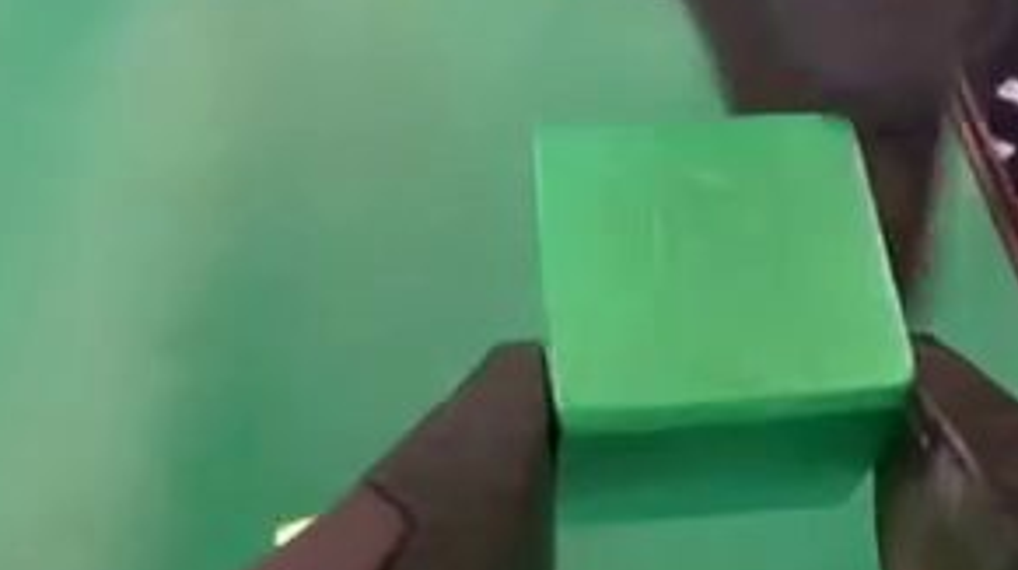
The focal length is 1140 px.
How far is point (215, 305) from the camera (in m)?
0.252
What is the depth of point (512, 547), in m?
0.076
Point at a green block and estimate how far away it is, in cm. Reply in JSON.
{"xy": [725, 337], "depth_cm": 9.3}
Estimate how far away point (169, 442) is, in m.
0.227
